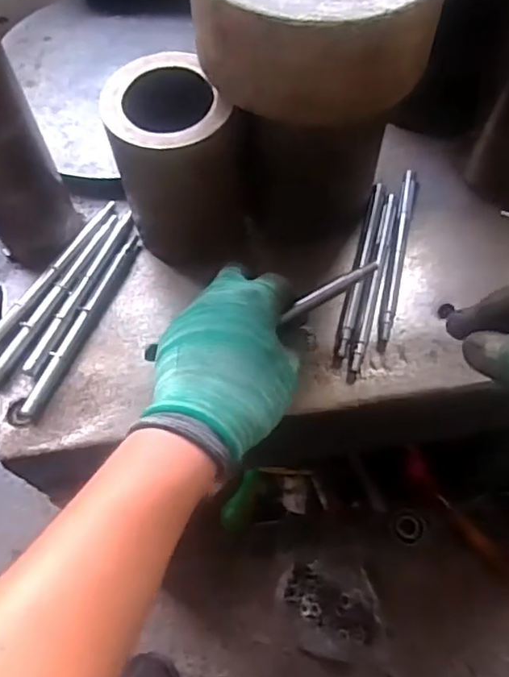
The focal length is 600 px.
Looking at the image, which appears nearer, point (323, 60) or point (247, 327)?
point (323, 60)

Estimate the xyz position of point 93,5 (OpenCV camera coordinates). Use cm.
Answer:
(-16.3, -34.0, 59.6)

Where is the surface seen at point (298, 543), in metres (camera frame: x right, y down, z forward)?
(0.058, 0.265, 0.795)

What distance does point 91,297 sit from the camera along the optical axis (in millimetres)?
466

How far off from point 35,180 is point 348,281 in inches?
9.26

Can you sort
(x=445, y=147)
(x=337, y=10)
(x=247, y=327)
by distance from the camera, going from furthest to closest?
(x=445, y=147)
(x=247, y=327)
(x=337, y=10)

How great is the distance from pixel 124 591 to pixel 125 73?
1.038 ft

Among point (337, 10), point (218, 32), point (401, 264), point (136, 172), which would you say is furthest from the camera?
point (401, 264)

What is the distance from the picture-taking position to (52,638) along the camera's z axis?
295 millimetres

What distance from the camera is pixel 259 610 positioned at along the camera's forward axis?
773 millimetres

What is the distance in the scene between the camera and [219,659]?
757 millimetres

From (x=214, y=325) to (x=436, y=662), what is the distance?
1.978 ft

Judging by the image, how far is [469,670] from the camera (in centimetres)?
74.8

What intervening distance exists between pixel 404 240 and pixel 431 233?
0.028 meters

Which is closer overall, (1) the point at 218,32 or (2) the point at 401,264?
(1) the point at 218,32

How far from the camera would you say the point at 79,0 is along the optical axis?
0.602m

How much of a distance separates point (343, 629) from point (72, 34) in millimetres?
722

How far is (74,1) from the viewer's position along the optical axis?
60.2 centimetres

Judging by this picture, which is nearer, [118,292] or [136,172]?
[136,172]

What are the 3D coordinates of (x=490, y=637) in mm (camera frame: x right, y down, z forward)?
(290, 367, 760)

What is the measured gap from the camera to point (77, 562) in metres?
0.307

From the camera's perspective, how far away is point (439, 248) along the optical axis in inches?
19.23

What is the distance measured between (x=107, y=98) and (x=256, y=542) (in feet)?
1.965
